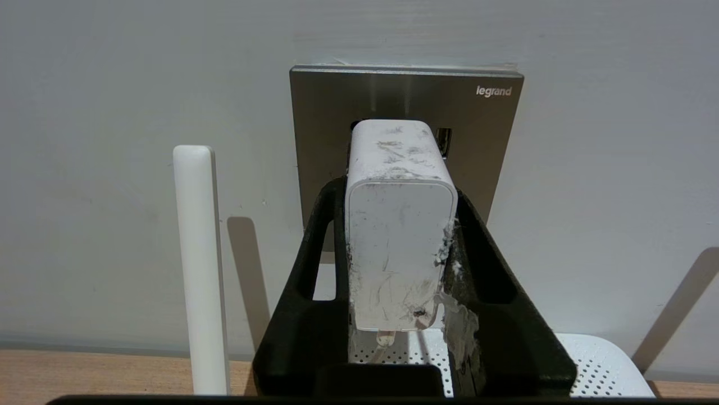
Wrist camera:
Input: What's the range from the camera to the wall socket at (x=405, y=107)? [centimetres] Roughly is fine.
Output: 14
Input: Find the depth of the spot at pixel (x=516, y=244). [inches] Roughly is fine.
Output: 7
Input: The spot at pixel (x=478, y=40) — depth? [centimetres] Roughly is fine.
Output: 14
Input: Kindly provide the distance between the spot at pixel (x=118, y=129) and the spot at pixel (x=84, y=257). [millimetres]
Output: 89
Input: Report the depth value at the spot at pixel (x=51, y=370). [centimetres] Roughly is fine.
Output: 23
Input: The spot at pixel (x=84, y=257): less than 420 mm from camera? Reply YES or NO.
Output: YES
